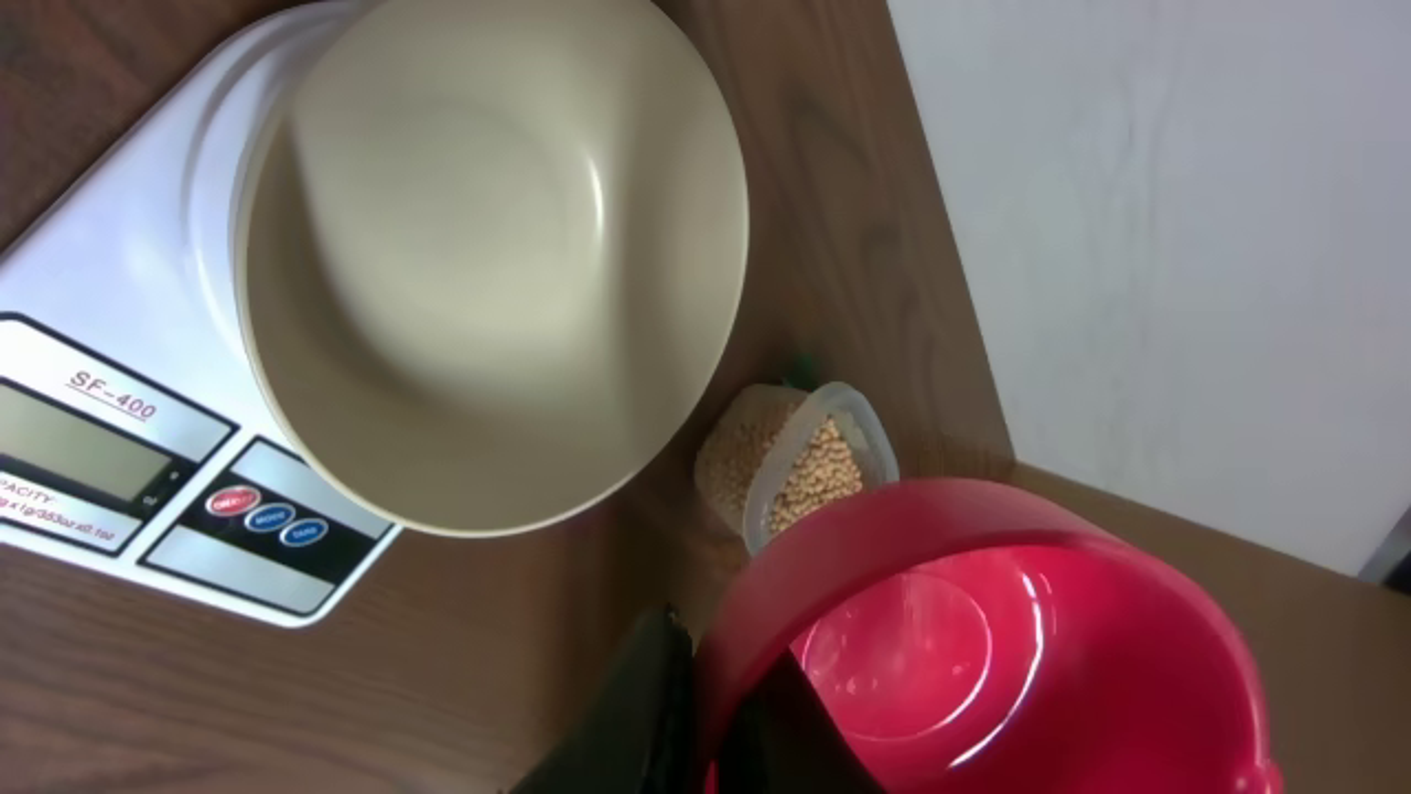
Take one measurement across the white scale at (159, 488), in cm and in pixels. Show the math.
True size ≈ 16.7 cm
Edges: (160, 104), (206, 603)
Apparent size = √((206 − 160)² + (603 − 104)²) = 501 px
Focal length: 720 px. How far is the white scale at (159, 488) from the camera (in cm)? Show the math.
Distance from the camera = focal length × true size / apparent size = 720 × 16.7 / 501 = 24.0 cm
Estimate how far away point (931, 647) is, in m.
0.103
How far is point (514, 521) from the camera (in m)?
0.232
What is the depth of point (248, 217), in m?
0.151
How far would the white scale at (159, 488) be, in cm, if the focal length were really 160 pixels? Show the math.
Distance from the camera = focal length × true size / apparent size = 160 × 16.7 / 501 = 5.3 cm
